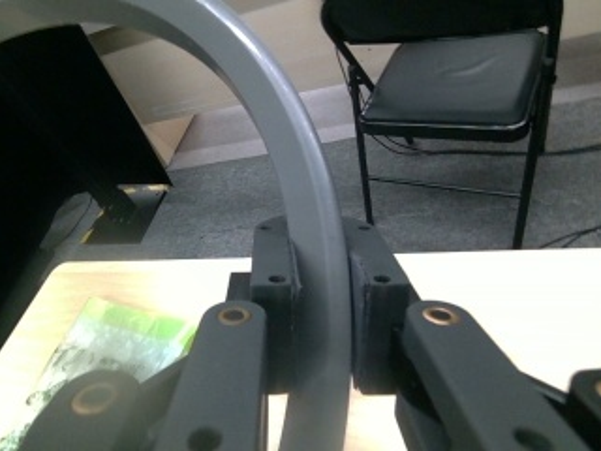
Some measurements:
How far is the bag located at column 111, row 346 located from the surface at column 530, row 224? Best guess: 1.13 metres.
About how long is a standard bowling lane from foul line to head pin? About 18 metres (60 feet)
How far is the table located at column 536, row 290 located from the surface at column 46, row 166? 1.76 metres or so.
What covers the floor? Dark grey carpet
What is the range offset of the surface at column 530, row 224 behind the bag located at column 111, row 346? That's about 0.69 metres.
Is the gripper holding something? Yes, it is holding a curved grey object.
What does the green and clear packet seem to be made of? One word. Plastic
